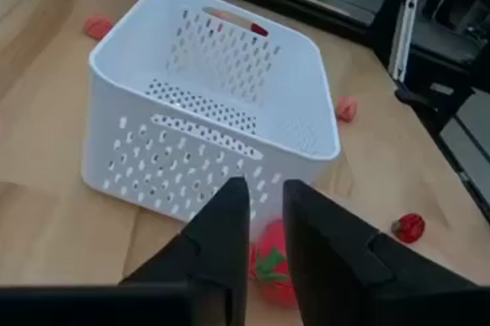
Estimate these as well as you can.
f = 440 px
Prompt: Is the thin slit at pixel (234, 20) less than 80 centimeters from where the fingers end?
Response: yes

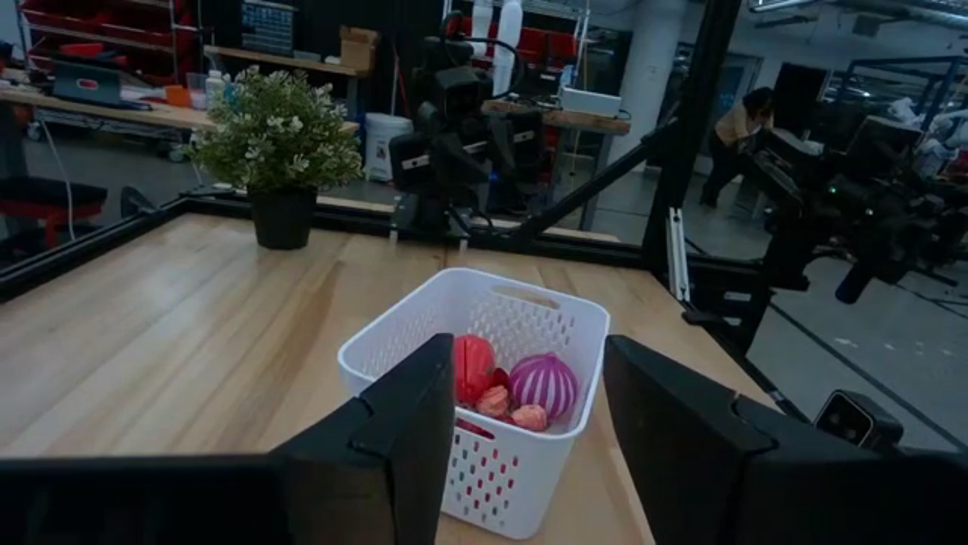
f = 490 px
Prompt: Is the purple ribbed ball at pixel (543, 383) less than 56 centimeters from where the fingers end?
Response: yes

